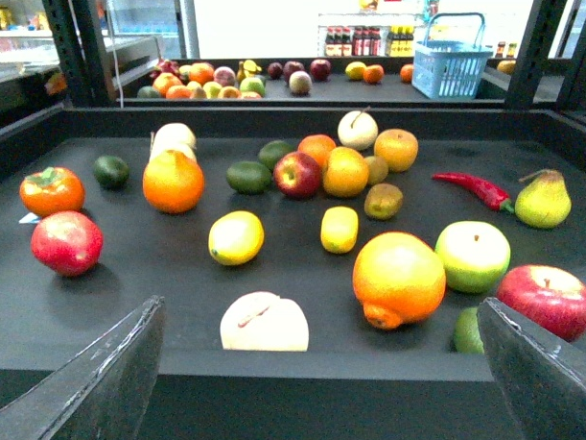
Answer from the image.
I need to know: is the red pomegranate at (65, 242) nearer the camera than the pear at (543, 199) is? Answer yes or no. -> Yes.
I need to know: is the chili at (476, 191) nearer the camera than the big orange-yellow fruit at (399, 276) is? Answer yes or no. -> No.
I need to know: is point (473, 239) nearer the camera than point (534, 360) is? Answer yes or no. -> No.
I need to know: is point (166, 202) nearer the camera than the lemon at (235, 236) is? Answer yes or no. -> No.
